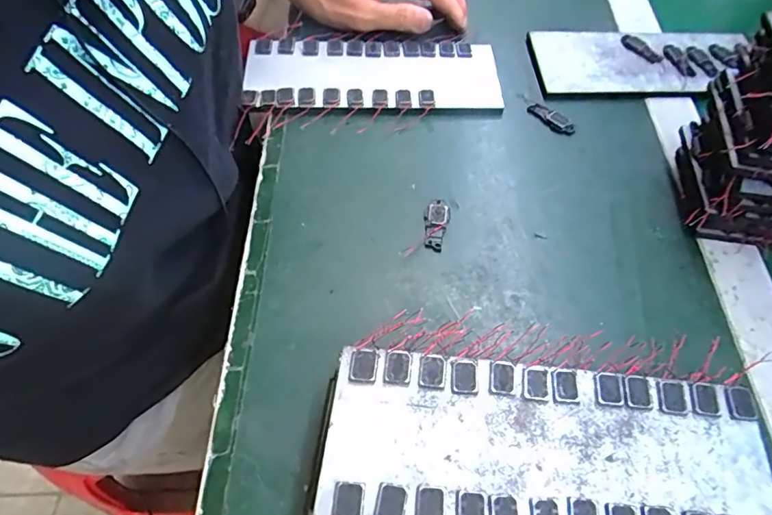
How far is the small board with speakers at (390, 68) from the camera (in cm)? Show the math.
Opposite edges: (244, 71), (498, 75)
True span ~ 20.3 cm
Apparent span = sqrt((498 - 244)**2 + (75 - 71)**2) = 254 px
Focal length ~ 520 px
Distance = focal length * true span / apparent span = 520 * 20.3 / 254 = 41.6 cm
